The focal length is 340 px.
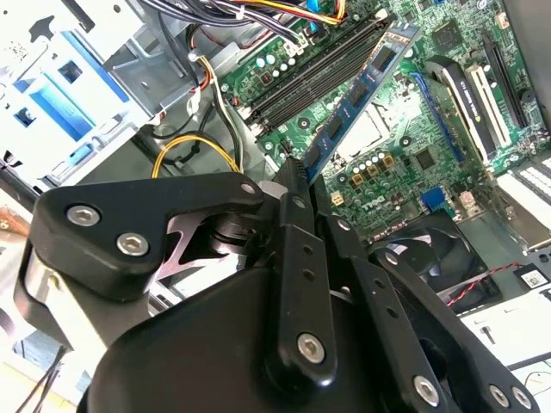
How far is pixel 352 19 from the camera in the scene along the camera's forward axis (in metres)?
0.288

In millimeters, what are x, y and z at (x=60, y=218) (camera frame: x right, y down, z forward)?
(-45, 3, 72)

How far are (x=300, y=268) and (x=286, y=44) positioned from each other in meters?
0.251

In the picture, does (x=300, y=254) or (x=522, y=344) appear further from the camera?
(x=522, y=344)

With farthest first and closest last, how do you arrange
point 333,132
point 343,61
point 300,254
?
point 343,61 > point 333,132 > point 300,254

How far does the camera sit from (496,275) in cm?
26.3

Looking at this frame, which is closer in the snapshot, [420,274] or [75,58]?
[75,58]

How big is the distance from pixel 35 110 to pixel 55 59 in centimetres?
3.3

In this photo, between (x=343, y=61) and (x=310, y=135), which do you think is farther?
(x=310, y=135)

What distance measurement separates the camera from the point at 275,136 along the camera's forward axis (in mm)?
352

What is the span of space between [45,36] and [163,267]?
0.538 ft

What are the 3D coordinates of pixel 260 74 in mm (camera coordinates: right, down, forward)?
(-13, -122, 321)

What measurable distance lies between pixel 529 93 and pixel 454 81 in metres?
0.118

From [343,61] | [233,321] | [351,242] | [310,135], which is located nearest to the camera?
[233,321]

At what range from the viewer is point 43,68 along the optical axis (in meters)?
0.180

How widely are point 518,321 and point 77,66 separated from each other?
13.11 inches

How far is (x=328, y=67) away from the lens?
0.312 metres

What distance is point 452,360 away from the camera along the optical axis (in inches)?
3.59

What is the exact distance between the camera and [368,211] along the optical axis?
391 mm

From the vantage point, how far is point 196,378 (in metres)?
0.058

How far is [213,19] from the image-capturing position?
24.9 cm

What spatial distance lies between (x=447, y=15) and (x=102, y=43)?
274 millimetres

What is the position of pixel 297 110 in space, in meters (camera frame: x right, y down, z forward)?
(0.022, -0.091, 0.332)
